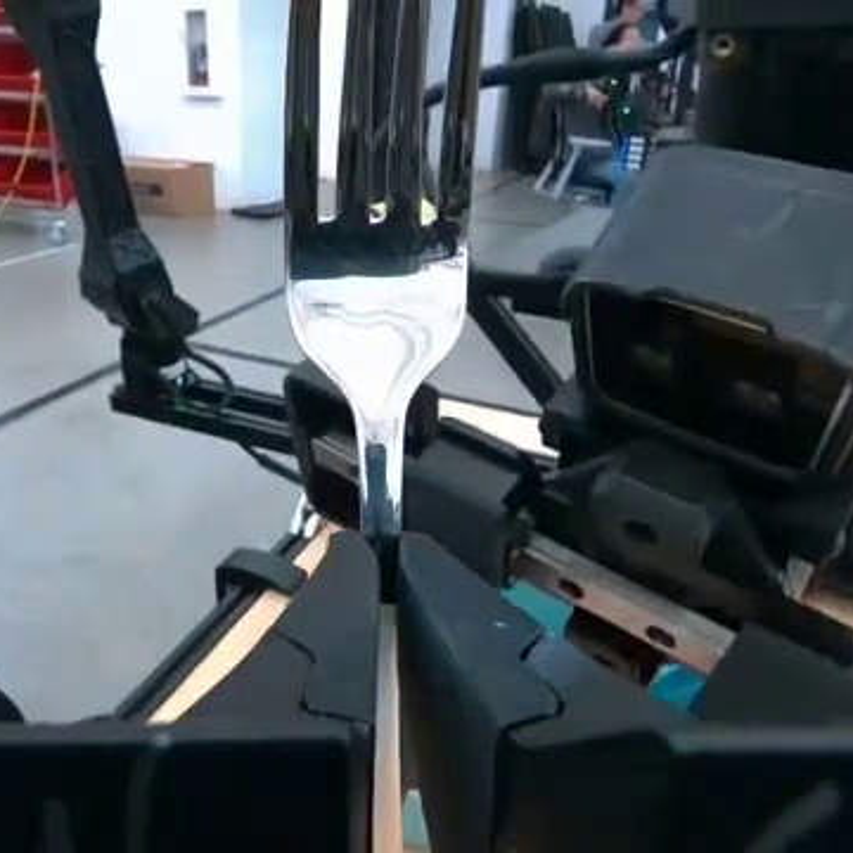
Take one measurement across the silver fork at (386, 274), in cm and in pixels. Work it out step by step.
Real size: about 2.5 cm
Endpoints: (288, 269), (466, 279)
Size in the image = sqrt((466 - 288)^2 + (279 - 269)^2) = 178 px
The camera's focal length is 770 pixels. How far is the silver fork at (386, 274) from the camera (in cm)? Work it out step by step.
Depth = focal length * real size / size in the image = 770 * 2.5 / 178 = 10.8 cm
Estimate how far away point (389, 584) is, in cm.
9.8
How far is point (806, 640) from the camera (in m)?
0.147
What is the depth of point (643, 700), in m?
0.063
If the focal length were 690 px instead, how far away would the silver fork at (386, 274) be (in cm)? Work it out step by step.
Depth = focal length * real size / size in the image = 690 * 2.5 / 178 = 9.7 cm
